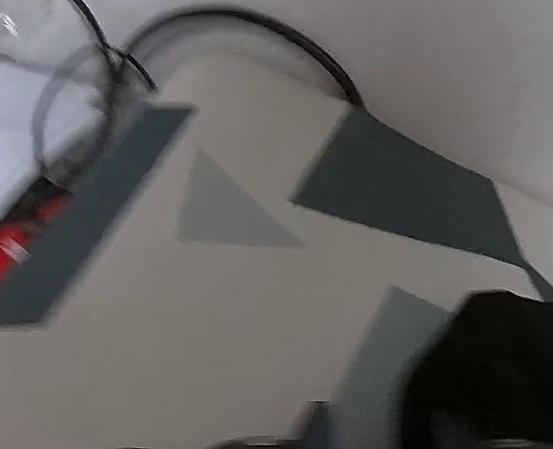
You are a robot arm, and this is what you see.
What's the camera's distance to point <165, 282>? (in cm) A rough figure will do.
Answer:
21 cm
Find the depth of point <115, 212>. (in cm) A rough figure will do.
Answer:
23 cm
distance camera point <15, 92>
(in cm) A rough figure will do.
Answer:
29 cm
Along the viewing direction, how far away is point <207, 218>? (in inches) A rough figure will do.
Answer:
9 in
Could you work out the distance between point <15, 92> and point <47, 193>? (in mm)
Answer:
84 mm
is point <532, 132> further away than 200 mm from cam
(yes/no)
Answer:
Yes
